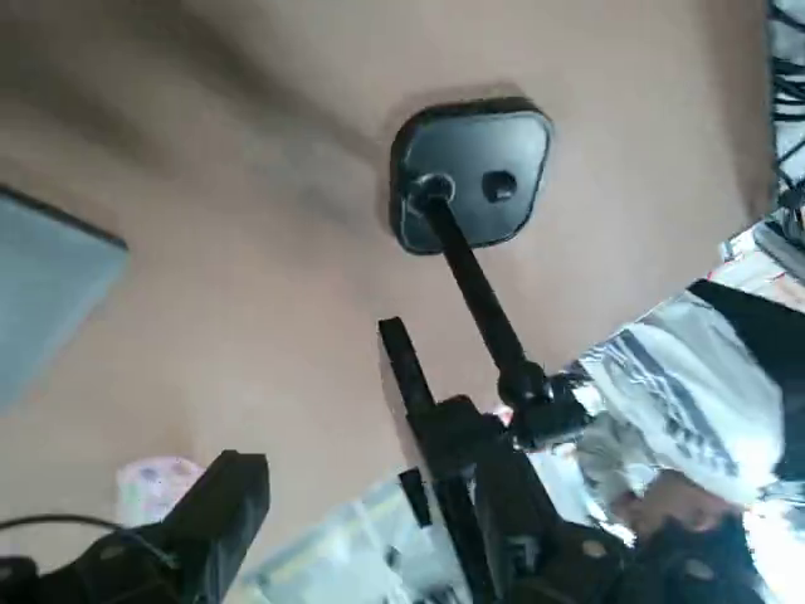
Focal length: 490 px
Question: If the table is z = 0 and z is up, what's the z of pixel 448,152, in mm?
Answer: 16 mm

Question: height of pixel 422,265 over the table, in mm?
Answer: 0 mm

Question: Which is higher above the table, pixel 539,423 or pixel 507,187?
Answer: pixel 539,423

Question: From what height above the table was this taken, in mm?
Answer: 296 mm

